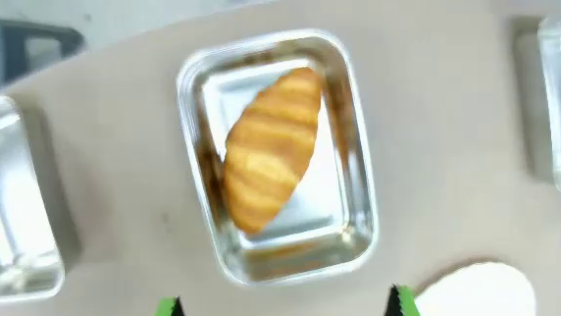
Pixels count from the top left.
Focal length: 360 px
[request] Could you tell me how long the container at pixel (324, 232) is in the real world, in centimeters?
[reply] 18.8 cm
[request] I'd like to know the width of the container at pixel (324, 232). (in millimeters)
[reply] 130 mm
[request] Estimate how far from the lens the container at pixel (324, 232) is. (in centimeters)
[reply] 32.1 cm
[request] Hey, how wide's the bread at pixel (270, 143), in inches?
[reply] 2.6 in
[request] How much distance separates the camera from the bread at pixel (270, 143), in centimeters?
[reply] 26.0 cm
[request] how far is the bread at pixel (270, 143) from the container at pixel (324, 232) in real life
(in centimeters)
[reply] 10.6 cm
